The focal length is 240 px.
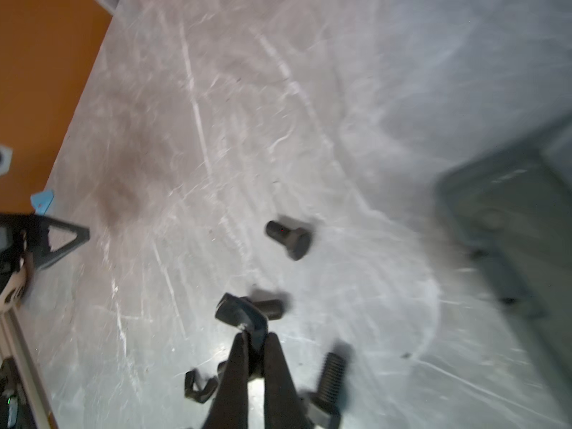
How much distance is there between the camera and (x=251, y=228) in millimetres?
245

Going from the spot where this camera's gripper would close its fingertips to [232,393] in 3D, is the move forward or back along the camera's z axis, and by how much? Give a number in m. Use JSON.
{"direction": "back", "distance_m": 0.030}

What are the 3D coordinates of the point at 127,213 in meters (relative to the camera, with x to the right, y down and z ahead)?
(-0.242, -0.001, 0.340)

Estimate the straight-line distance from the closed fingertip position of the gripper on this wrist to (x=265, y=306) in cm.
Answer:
11.6

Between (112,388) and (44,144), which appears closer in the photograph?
(112,388)

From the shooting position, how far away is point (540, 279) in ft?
0.518

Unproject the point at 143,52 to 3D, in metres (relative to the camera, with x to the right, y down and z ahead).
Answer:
(-0.266, -0.284, 0.412)

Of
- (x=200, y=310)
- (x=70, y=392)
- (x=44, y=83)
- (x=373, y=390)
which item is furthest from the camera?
(x=44, y=83)

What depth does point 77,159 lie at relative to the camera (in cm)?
44.7

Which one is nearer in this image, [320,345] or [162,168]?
[320,345]

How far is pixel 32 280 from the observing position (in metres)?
0.433

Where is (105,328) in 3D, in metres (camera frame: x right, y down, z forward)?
(-0.252, 0.149, 0.311)

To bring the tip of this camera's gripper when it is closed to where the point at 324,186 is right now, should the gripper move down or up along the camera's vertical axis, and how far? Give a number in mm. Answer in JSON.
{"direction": "up", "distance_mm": 72}

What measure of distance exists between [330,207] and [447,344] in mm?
115

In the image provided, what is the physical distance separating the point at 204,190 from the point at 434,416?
10.50 inches

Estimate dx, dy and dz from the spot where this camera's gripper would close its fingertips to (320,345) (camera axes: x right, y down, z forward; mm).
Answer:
(39, 49, 104)

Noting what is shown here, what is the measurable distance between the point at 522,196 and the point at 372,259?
0.094m

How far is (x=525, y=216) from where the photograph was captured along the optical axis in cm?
16.4

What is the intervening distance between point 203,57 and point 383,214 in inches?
12.57

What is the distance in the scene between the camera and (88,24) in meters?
0.495

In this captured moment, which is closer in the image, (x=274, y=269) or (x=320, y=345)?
(x=320, y=345)

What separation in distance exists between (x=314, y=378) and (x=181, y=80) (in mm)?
390

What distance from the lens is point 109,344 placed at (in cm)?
30.2

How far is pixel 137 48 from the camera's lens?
42.6cm

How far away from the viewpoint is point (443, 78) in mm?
201

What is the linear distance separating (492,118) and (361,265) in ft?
0.429

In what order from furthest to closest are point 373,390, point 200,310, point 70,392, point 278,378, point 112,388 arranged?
1. point 70,392
2. point 112,388
3. point 200,310
4. point 373,390
5. point 278,378
